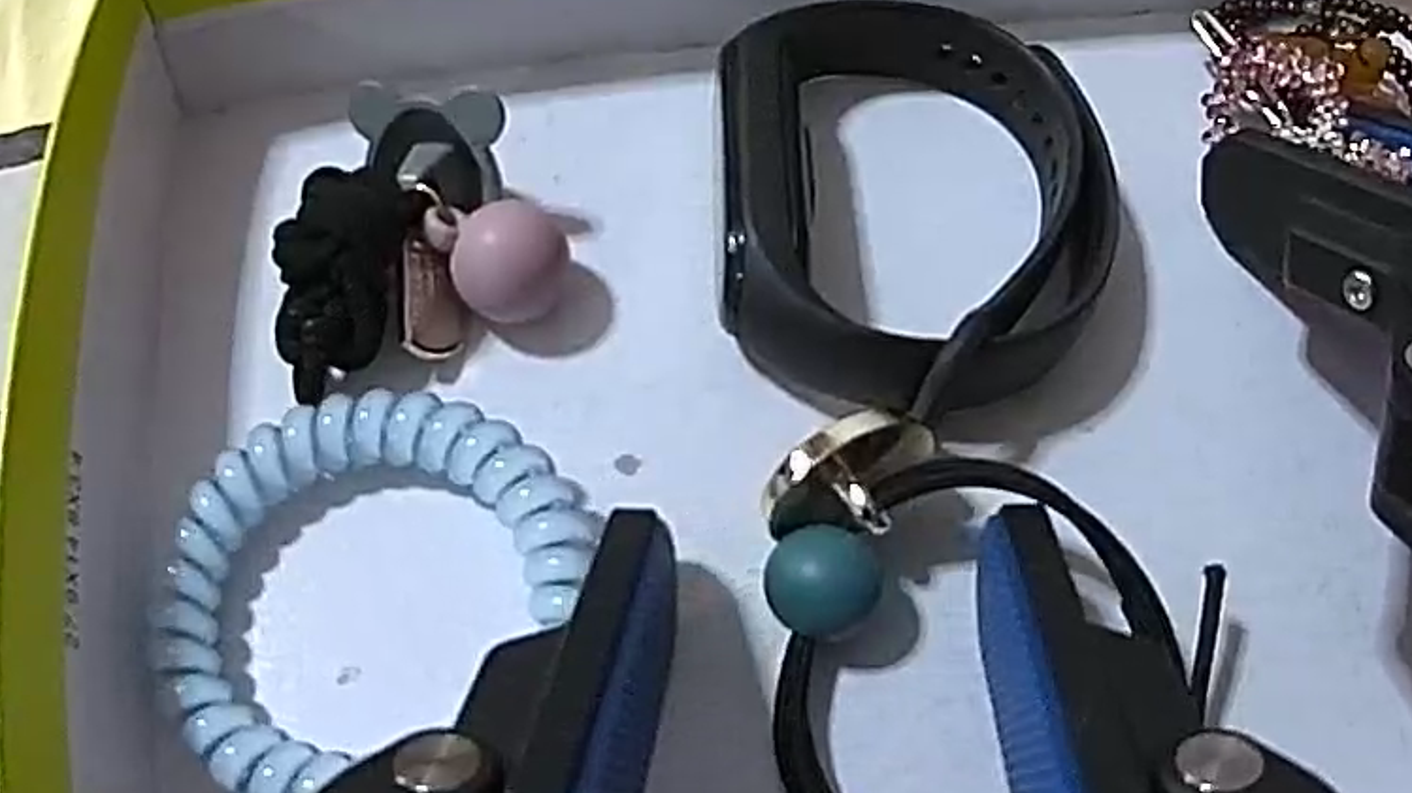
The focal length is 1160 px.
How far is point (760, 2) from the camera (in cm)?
17.2
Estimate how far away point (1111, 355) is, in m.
0.155
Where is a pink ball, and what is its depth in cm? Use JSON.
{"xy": [508, 260], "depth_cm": 13.7}
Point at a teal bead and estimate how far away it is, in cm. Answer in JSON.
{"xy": [820, 575], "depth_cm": 11.9}
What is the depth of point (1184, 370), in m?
0.155
